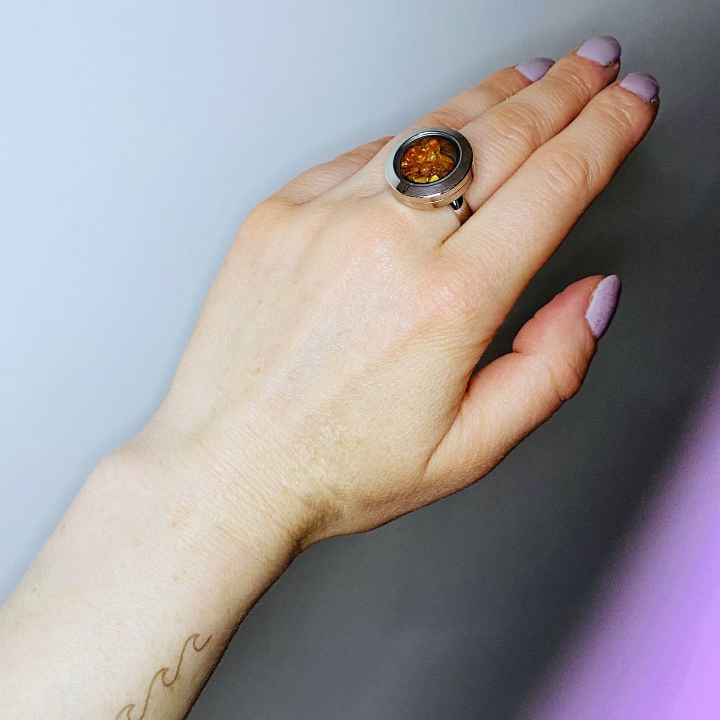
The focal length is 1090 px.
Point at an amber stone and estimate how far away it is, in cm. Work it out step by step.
Location: (425, 160)
Edge pixels: (400, 162), (454, 160)
Span in pixels = sqrt((454 - 400)**2 + (162 - 160)**2) = 54 px
Physical span ~ 1.5 cm
Distance = focal length * physical span / span in pixels = 1090 * 1.5 / 54 = 30.3 cm
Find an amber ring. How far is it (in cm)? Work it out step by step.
Location: (431, 169)
Edge pixels: (393, 145), (469, 208)
Span in pixels = sqrt((469 - 393)**2 + (208 - 145)**2) = 99 px
Physical span ~ 2.9 cm
Distance = focal length * physical span / span in pixels = 1090 * 2.9 / 99 = 31.9 cm
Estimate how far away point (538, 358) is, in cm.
30.7
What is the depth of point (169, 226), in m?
0.36
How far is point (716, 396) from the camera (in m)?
0.33
